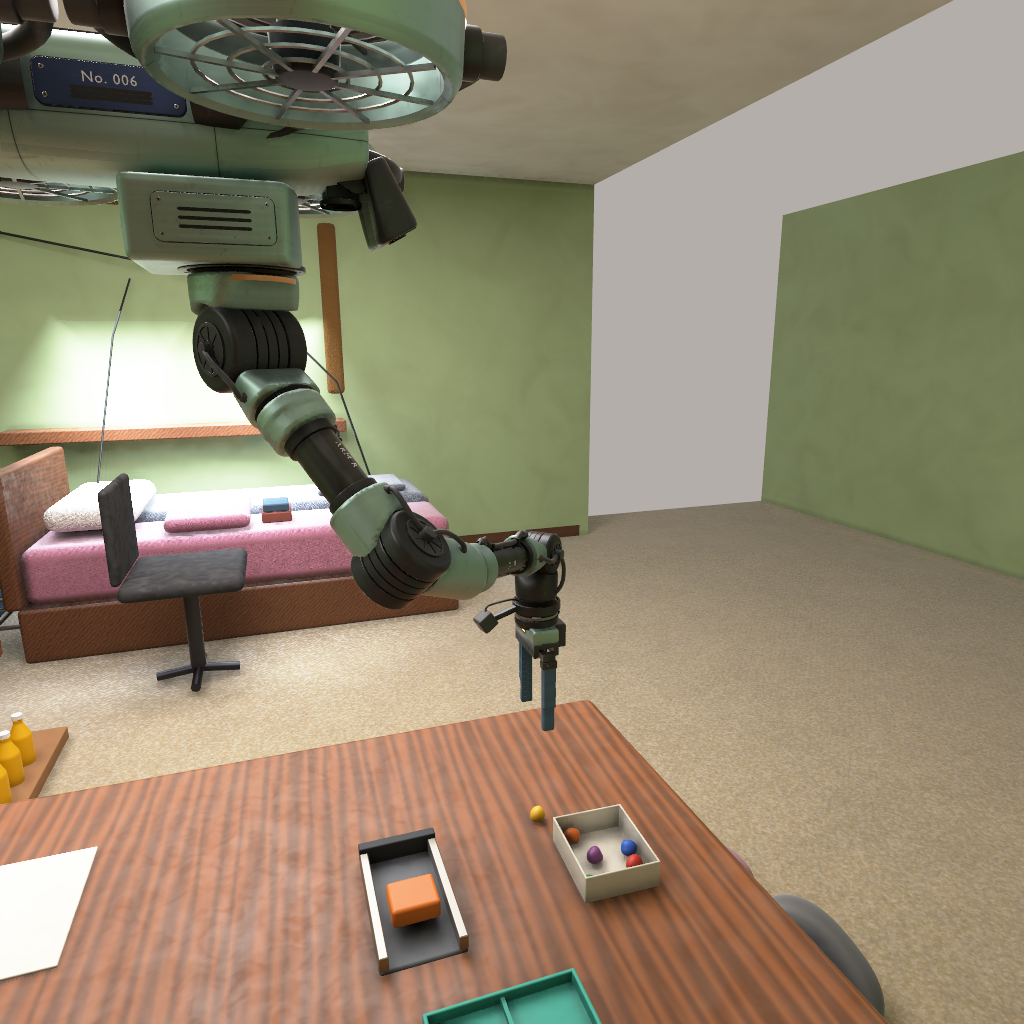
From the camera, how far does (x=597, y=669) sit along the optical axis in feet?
11.007

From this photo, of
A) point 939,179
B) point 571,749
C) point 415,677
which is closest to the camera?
point 571,749

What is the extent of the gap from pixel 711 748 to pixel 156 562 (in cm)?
257.7

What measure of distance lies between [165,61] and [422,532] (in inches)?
17.51

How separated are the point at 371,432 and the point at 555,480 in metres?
1.512

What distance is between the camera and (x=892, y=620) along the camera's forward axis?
3932mm

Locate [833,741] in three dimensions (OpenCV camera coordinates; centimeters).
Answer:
(125.9, 89.9, 272.7)

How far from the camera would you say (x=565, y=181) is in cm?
509.1

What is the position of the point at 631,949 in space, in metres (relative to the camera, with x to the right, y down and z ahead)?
(0.147, 0.540, 0.859)

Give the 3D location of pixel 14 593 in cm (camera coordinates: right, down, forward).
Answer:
(-239.6, 39.3, 335.4)

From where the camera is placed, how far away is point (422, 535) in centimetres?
71.0

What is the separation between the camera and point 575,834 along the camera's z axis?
103.3cm

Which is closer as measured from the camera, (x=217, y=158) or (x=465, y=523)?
(x=217, y=158)

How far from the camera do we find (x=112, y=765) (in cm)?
260.1

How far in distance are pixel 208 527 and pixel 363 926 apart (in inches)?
124.44

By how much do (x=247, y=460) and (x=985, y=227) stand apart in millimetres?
5231

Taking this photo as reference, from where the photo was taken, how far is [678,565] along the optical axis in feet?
16.268

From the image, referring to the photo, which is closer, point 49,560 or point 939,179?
point 49,560

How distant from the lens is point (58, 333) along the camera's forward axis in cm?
430.8

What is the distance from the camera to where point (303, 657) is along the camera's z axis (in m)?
3.509

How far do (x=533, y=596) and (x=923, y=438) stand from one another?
527.7 cm

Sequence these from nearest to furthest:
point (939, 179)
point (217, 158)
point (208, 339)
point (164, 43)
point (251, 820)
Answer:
1. point (164, 43)
2. point (217, 158)
3. point (208, 339)
4. point (251, 820)
5. point (939, 179)

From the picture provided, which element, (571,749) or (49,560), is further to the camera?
(49,560)
